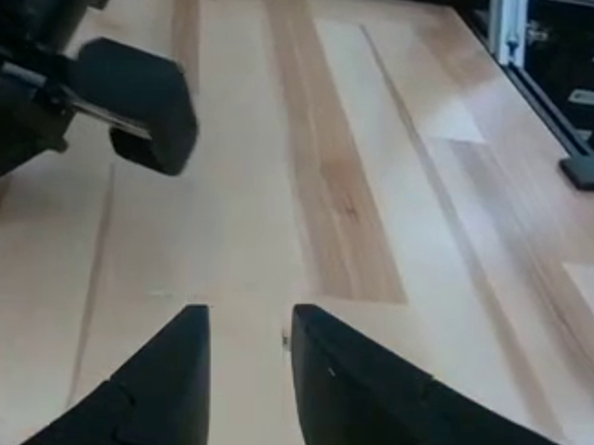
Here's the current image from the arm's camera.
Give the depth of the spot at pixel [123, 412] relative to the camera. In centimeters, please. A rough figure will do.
6 centimeters, roughly.

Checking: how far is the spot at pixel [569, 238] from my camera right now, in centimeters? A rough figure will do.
Looks like 33 centimeters.

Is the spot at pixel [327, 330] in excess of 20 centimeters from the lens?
No.

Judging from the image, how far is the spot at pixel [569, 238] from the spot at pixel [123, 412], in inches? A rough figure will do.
Estimated: 12 inches.

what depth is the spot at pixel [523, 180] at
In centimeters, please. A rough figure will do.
The spot at pixel [523, 180] sits about 36 centimeters away.

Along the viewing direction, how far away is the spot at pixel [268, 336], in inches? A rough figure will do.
About 9 inches.

